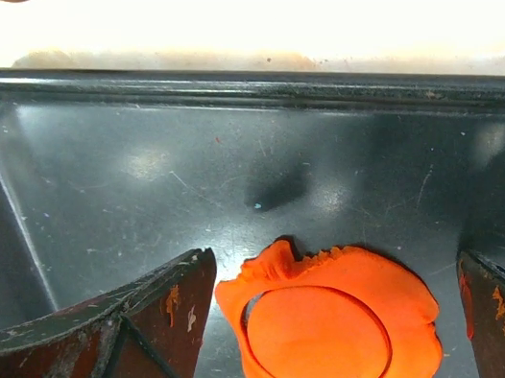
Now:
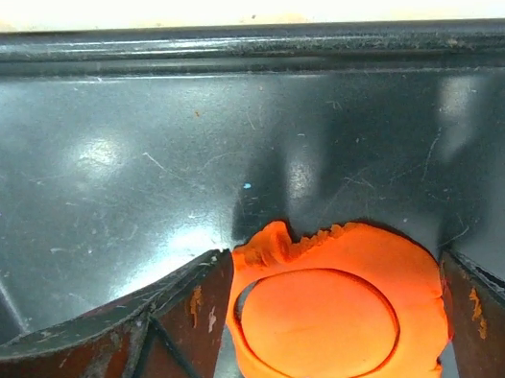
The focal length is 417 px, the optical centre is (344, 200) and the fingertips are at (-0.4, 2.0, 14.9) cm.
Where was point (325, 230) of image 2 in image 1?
[326, 251]
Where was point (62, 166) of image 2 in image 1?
[102, 178]
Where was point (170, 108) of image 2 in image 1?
[195, 134]
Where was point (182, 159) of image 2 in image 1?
[203, 179]
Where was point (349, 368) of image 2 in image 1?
out of view
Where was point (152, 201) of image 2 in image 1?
[175, 214]
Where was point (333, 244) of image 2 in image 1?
[332, 264]
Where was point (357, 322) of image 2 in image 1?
[352, 340]
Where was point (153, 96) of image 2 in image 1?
[180, 123]
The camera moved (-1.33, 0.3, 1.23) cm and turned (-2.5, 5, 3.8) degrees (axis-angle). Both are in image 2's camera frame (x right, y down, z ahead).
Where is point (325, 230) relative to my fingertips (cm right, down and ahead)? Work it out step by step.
Same point in image 1: (326, 251)
Lens distortion: small
Corrected for the turn = (326, 251) rotated by (2.5, -5, -3.8) degrees = (292, 235)
Disparity in x = 292 - 325 = -33 px
Pixels from centre = 292 - 344 = -52 px
Depth = (focal length * move right - pixels from centre * move ahead) / disparity = (417 * (-1.33) - (-52) * 1.23) / (-33) = (-554.61 - (-63.96)) / (-33) = -490.65 / (-33) = 14.9 cm
Right of the camera = (x - centre x) * depth / focal length = (325 - 344) * 14.9 / 417 = -0.7 cm
Down from the camera = (y - centre y) * depth / focal length = (230 - 200) * 14.9 / 417 = 1.1 cm
Offset = (right, down, depth) - fingertips = (-0.7, 1.1, 14.9) - (-0.4, 2.0, 14.9) = (-0.3, -0.9, 0.0) cm
Is that point where the fingertips would close? maybe
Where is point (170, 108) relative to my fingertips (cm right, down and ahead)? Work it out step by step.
Same point in image 1: (195, 134)
Lens distortion: small
Corrected for the turn = (195, 134) rotated by (2.5, -5, -3.8) degrees = (146, 124)
Disparity in x = 146 - 170 = -24 px
Pixels from centre = 146 - 344 = -198 px
Depth = (focal length * move right - pixels from centre * move ahead) / disparity = (417 * (-1.33) - (-198) * 1.23) / (-24) = (-554.61 - (-243.54)) / (-24) = -311.07 / (-24) = 13.0 cm
Right of the camera = (x - centre x) * depth / focal length = (170 - 344) * 13.0 / 417 = -5.4 cm
Down from the camera = (y - centre y) * depth / focal length = (108 - 200) * 13.0 / 417 = -2.9 cm
Offset = (right, down, depth) - fingertips = (-5.4, -2.9, 13.0) - (-0.4, 2.0, 14.9) = (-5.0, -4.9, -1.9) cm
Is that point where the fingertips would close? no
